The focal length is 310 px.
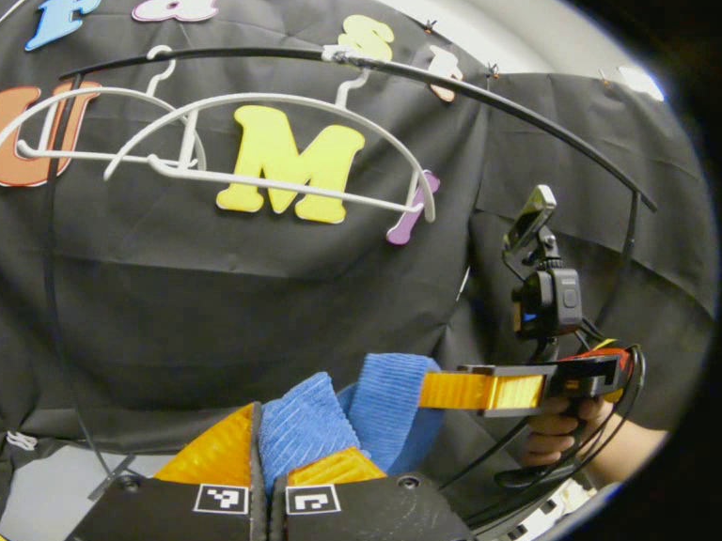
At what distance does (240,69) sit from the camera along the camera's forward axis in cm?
46.7

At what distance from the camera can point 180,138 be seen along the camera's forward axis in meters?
0.46

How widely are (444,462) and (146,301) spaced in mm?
1193

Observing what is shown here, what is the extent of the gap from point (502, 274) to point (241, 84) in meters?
0.96

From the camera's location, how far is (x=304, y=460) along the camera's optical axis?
0.09 m

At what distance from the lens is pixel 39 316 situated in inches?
15.42

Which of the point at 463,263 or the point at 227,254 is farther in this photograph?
the point at 463,263

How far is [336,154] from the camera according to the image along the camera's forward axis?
0.65 metres

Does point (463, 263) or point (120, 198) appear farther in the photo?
point (463, 263)

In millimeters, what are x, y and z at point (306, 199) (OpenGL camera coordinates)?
(-116, 183, -655)

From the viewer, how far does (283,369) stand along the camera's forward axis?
836 mm

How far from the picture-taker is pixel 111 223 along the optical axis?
439mm

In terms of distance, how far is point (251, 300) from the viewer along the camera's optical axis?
68.3cm

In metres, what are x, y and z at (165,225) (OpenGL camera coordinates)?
(-0.390, 0.109, -0.510)

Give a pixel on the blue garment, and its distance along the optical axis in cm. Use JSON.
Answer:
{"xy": [305, 419], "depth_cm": 10.9}

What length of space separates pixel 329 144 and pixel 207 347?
0.65 m

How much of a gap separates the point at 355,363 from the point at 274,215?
631mm

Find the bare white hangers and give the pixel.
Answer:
(236, 142)

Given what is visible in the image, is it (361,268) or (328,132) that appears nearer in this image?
(328,132)
